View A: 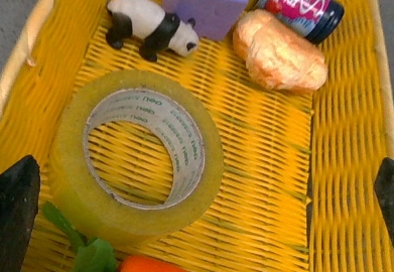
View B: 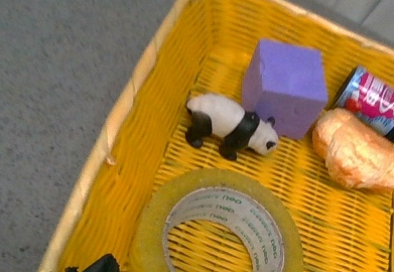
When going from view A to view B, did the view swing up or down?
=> up
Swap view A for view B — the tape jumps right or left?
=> right
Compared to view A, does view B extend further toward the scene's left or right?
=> left
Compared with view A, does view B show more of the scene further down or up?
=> up
